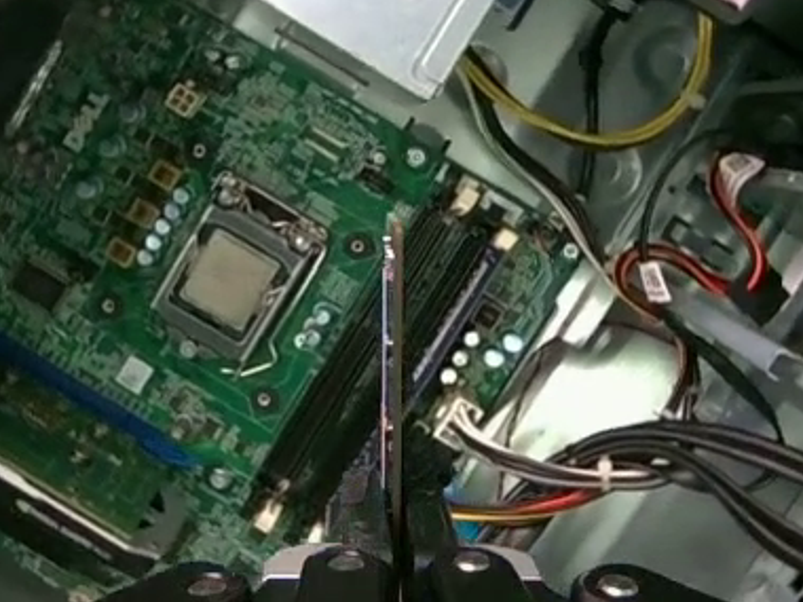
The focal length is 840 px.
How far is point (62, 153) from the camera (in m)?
0.343
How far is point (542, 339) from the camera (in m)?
0.351
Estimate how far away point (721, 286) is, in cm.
27.4
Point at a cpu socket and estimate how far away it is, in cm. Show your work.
Location: (237, 277)
Opposite edges: (200, 343), (269, 220)
Apparent span = sqrt((269 - 200)^2 + (343 - 220)^2) = 141 px
Physical span: about 5.8 cm
Depth = focal length * physical span / apparent span = 840 * 5.8 / 141 = 34.6 cm
